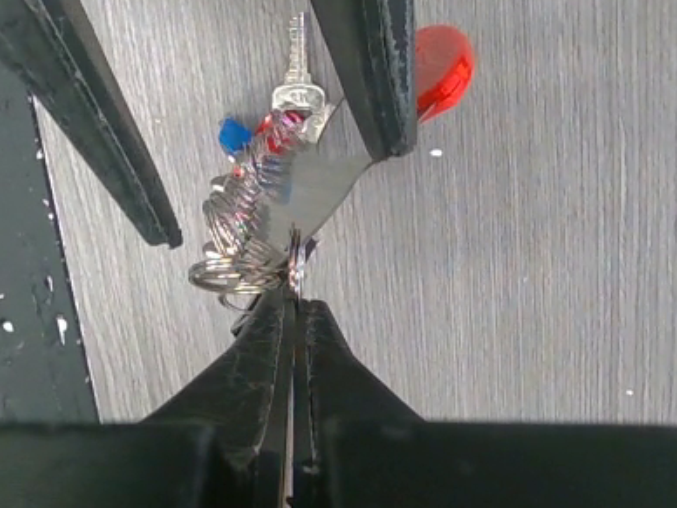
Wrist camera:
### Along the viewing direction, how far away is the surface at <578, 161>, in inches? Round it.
13

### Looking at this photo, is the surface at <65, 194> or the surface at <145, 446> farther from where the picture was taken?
surface at <65, 194>

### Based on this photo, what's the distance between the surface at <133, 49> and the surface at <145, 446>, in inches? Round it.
12

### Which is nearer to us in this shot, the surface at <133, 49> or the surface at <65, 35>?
surface at <65, 35>

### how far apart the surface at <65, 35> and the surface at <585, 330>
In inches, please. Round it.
13

